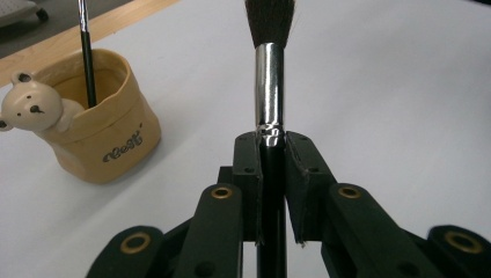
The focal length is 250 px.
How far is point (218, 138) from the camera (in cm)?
23.8
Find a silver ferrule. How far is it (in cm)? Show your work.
Pixel: (270, 101)
Endpoints: (269, 43), (269, 145)
Size in the image = 145 - 43 = 102 px
Physical size ≈ 3.8 cm
Depth = focal length · physical size / size in the image = 250 · 3.8 / 102 = 9.3 cm
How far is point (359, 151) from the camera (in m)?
0.227
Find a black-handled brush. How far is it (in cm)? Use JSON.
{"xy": [270, 13], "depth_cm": 9.3}
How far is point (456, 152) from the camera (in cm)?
22.3
